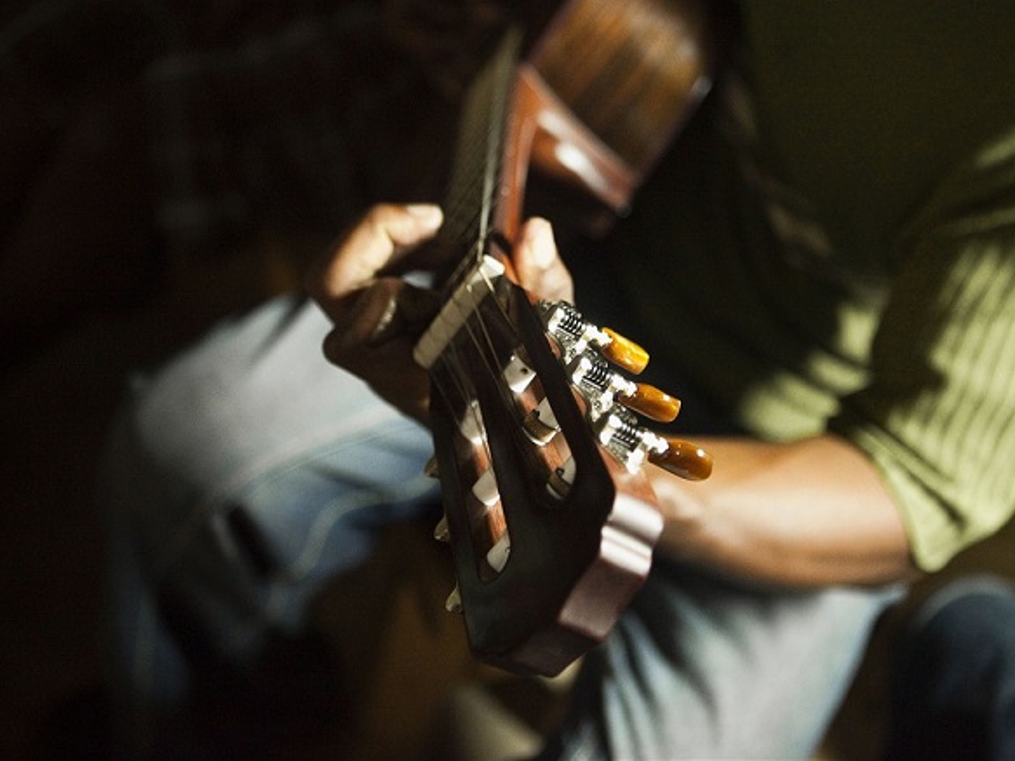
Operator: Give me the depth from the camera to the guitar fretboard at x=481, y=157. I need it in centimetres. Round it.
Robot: 75 centimetres
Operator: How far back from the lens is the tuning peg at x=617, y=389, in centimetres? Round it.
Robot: 51 centimetres
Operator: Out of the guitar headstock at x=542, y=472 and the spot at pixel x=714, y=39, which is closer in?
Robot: the guitar headstock at x=542, y=472
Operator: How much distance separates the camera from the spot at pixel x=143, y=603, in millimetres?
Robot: 907 millimetres
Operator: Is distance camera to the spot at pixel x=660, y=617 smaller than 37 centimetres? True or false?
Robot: false
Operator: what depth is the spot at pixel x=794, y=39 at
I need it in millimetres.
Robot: 789 millimetres
